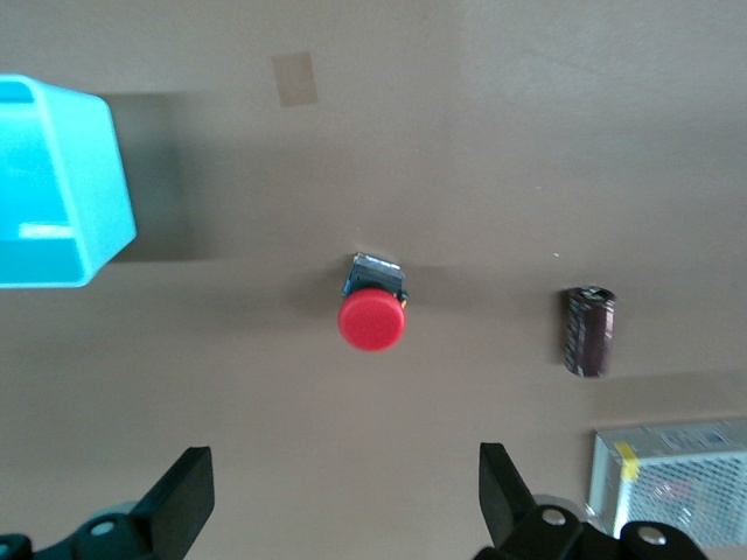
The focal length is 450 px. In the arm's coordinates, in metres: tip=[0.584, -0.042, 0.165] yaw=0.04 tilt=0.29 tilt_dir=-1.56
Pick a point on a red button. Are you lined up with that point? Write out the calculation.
Red button: at (374, 317)
Spot straight below the gripper: (359, 329)
Gap right in the image ≈ 0.009 m
Gap up in the image ≈ 0.007 m
Image right, in the arm's axes = (cos(yaw), sin(yaw)) = (cos(0.04), sin(0.04)) = (0.999, 0.040)
Image up, in the arm's axes = (-sin(yaw), cos(yaw)) = (-0.040, 0.999)
Move = gap right × image right + gap up × image up = 0.009 × (0.999, 0.040) + 0.007 × (-0.040, 0.999) = (0.009, 0.007) m
New position = tip + move = (0.584, -0.042) + (0.009, 0.007) = (0.593, -0.035) m
Length of the move = √(0.009² + 0.007²) = 0.011 m
Lined up (within 0.02 m)? 0.011 < 0.02, so yes
